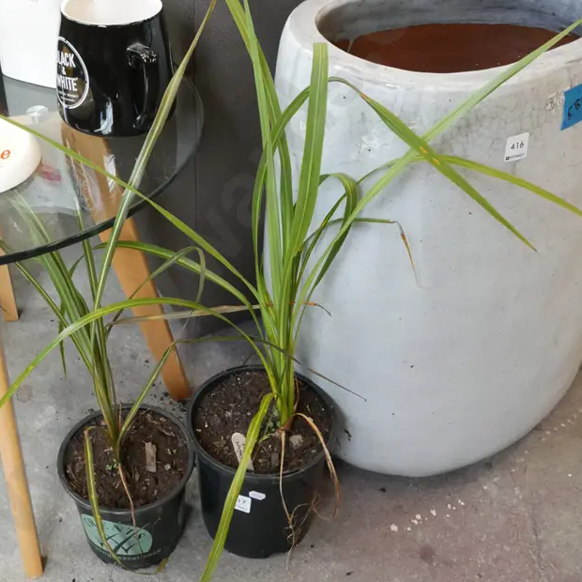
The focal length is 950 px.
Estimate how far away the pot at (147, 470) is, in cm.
119.8
